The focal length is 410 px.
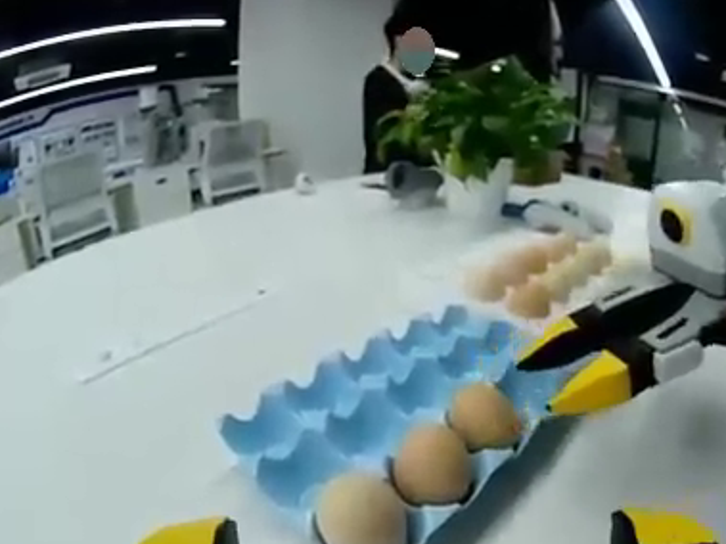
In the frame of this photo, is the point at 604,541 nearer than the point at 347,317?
Yes

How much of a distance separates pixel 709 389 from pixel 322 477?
33.2 centimetres

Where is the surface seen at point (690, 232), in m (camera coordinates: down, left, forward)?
(-0.031, -0.186, 0.179)

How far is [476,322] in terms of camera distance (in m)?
0.329

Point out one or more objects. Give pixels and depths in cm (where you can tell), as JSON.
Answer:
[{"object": "large white table", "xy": [23, 439]}, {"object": "blue egg tray", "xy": [347, 420], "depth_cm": 22.3}, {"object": "thin pale strip", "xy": [169, 338], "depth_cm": 37.7}, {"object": "potted plant", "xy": [487, 123], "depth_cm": 63.9}]

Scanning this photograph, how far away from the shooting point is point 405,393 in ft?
0.815

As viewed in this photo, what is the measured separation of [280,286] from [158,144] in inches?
114.24

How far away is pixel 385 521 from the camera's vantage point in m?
0.145

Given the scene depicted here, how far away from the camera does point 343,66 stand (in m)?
2.993

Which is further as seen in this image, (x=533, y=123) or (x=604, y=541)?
(x=533, y=123)

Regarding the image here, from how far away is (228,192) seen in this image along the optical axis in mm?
2571

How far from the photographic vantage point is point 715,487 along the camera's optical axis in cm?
15.9

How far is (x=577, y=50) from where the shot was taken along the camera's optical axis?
4313mm

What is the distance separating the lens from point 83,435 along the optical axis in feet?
0.798

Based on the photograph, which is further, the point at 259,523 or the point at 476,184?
the point at 476,184

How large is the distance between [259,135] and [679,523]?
9.483 ft

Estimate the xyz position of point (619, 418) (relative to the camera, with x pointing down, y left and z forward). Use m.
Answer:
(0.103, -0.185, 0.238)

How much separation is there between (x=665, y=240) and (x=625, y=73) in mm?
6138
